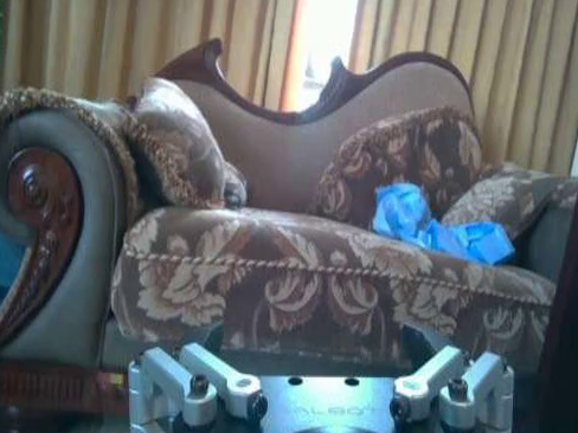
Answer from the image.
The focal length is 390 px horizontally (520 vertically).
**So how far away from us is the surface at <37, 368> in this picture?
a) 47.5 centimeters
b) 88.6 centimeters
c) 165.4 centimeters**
b

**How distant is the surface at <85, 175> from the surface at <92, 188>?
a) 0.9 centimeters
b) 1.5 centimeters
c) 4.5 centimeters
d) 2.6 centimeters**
d

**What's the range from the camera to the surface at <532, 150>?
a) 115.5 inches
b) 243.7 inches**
a

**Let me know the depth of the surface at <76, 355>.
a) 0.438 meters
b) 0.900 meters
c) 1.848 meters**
b

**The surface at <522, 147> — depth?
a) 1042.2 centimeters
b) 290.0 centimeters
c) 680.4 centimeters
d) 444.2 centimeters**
b

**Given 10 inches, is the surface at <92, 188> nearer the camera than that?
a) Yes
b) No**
b

